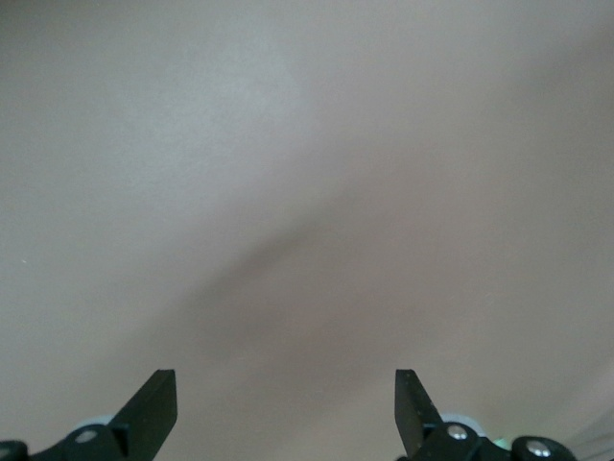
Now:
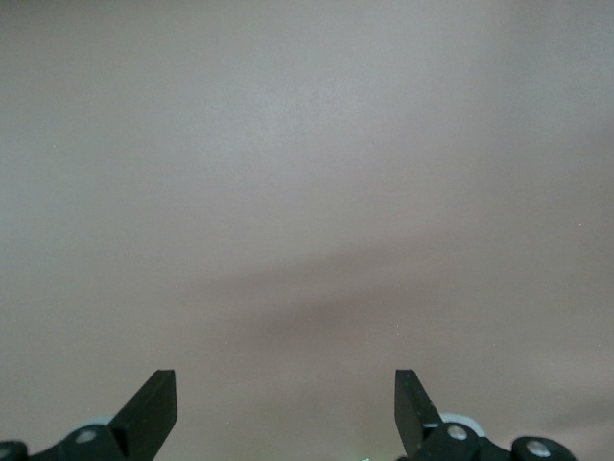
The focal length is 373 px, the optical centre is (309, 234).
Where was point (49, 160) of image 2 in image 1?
[26, 281]
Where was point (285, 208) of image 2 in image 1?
[333, 221]
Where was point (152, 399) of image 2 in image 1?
on the gripper
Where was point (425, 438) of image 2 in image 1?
on the gripper
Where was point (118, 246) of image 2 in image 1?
[157, 343]
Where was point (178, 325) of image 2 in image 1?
[262, 397]
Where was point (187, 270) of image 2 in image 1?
[249, 335]
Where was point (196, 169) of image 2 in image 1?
[214, 217]
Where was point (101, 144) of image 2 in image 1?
[85, 234]
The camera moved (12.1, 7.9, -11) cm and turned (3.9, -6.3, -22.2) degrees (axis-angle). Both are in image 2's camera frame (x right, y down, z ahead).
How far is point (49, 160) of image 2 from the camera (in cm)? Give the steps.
Same point in image 1: (26, 281)
Lens distortion: small
Corrected for the turn = (26, 281) rotated by (-3.9, 6.3, 22.2) degrees = (83, 206)
Parallax in y = 206 − 160 = 46 px
Pixels from centre = 206 − 234 = -28 px
Depth = (focal length × move down − pixels from centre × move ahead) ÷ parallax = (373 × 7.9 − (-28) × (-11)) ÷ 46 = (2946.7 − 308) ÷ 46 = 2638.7 ÷ 46 = 57.4 cm
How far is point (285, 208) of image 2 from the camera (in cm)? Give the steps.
Same point in image 1: (333, 221)
Lens distortion: small
Corrected for the turn = (333, 221) rotated by (-3.9, 6.3, 22.2) degrees = (372, 264)
Parallax in x = 372 − 285 = 87 px
Pixels from centre = 372 − 309 = 63 px
Depth = (focal length × move right − pixels from centre × move ahead) ÷ parallax = (373 × 12.1 − 63 × (-11)) ÷ 87 = (4513.3 − (-693)) ÷ 87 = 5206.3 ÷ 87 = 59.8 cm
